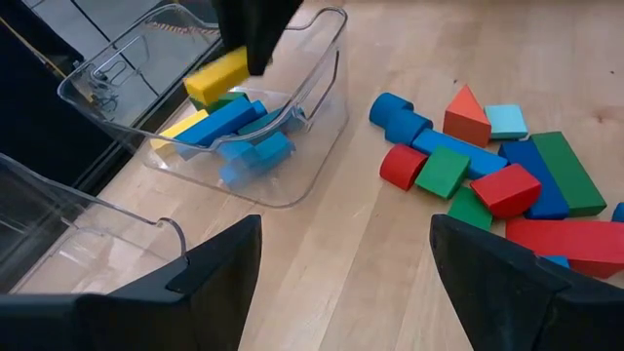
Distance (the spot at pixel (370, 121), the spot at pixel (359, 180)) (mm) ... 79
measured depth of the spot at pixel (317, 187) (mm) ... 299
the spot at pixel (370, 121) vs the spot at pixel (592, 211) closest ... spot at pixel (592, 211)
